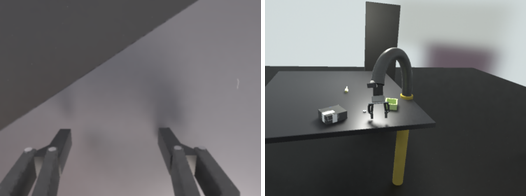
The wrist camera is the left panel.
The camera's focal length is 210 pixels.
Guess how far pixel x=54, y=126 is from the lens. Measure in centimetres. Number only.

19.4

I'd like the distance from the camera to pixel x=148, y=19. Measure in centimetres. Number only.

101.3

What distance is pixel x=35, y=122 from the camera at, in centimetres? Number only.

19.8

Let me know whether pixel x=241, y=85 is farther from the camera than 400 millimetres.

no

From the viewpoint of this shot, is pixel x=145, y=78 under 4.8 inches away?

no

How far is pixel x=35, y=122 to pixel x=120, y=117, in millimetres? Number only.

85

